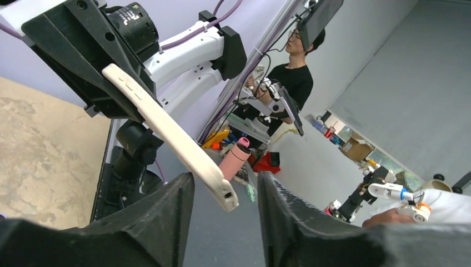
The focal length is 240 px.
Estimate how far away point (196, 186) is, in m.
0.718
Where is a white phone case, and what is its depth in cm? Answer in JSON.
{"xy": [196, 161], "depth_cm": 14.8}
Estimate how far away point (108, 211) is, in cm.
46.4
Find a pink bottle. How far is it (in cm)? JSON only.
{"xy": [236, 158], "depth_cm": 79.4}
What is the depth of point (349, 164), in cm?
269.2
